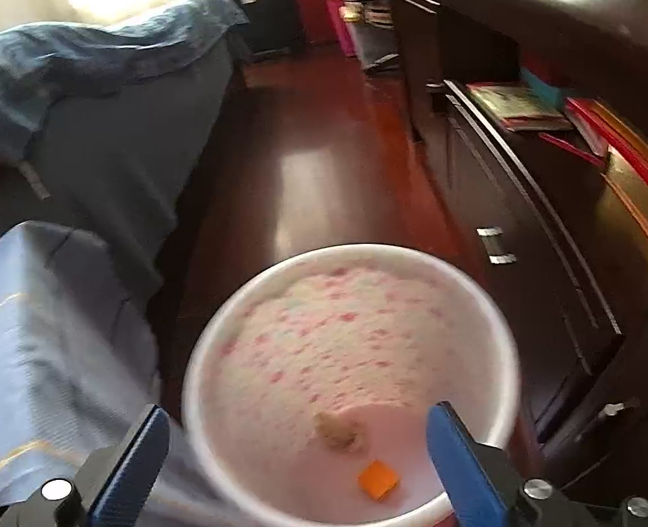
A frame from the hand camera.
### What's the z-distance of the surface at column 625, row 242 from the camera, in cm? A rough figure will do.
It's about 35 centimeters away.

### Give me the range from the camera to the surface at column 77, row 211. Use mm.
It's 558 millimeters away.

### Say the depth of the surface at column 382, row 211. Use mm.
Around 1037 millimeters.

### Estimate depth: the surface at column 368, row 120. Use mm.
Estimated at 1430 millimeters.

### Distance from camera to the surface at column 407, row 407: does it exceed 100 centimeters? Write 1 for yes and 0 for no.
0

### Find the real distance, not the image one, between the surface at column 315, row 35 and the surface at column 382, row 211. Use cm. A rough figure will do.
Best guess: 186 centimeters.

